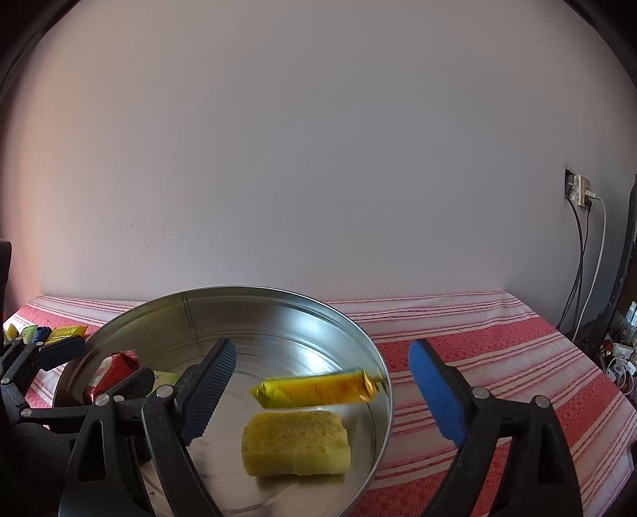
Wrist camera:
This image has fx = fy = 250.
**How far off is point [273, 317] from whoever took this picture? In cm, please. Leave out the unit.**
26.4

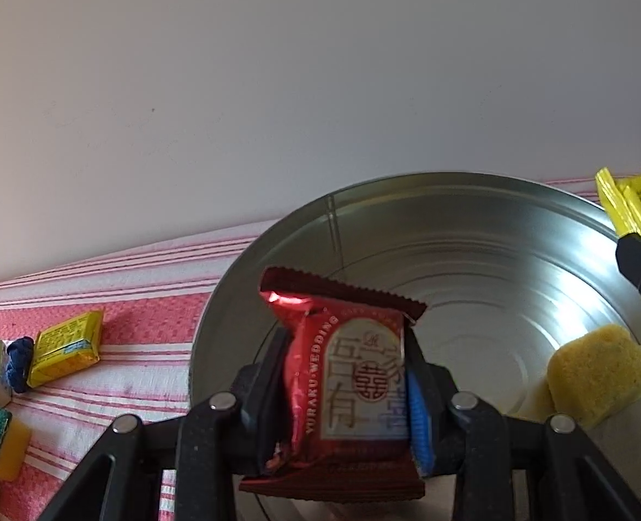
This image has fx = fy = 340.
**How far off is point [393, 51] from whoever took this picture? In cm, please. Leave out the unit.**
25.0

